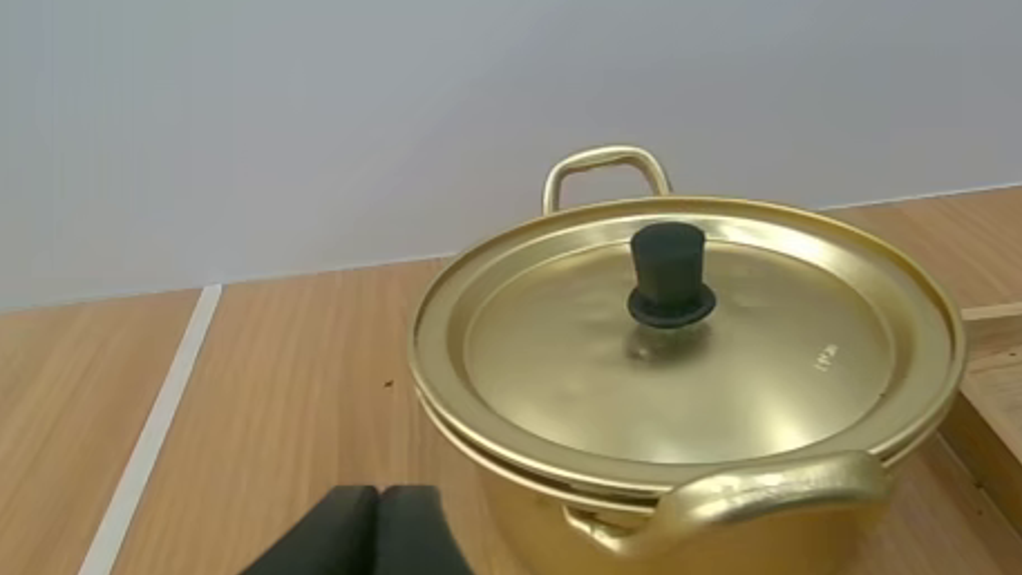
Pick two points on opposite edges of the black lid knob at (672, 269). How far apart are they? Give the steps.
Real size ≈ 3.3 cm
Endpoints: (672, 222), (672, 327)
Size in the image = 327 − 222 = 105 px
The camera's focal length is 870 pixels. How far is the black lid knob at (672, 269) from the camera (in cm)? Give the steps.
Depth = focal length × real size / size in the image = 870 × 3.3 / 105 = 27.3 cm
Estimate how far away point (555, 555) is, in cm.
26.0
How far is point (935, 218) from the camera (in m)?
0.47
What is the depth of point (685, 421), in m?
0.24
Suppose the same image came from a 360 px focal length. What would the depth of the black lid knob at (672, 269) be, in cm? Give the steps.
Depth = focal length × real size / size in the image = 360 × 3.3 / 105 = 11.3 cm
